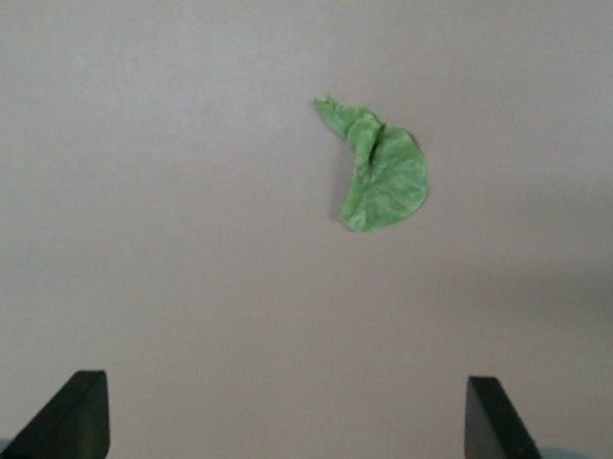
Query: The spot at (x=259, y=458) — depth? Reply in plain English.
Result: I'd say 67.5 cm.
Query: How far is the spot at (x=276, y=274) from me, looking through this camera? Reply in plain English.
Result: Roughly 63.9 cm from the viewpoint.
Query: Report the point-to-point distance between the spot at (x=276, y=274) and the spot at (x=469, y=94). Reply in plain English.
Result: It's about 26.7 cm.
Query: Measured from the camera, is the spot at (x=469, y=94) farther than the spot at (x=115, y=433)?
Result: no
Query: Tell me the distance from the viewpoint to the spot at (x=279, y=187). Reply in plain English.
Result: Depth: 62.2 cm.
